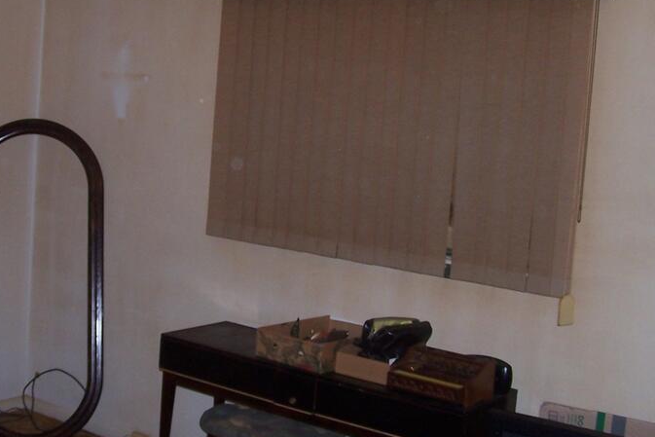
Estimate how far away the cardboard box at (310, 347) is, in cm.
404.5
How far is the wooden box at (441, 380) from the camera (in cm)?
370.4
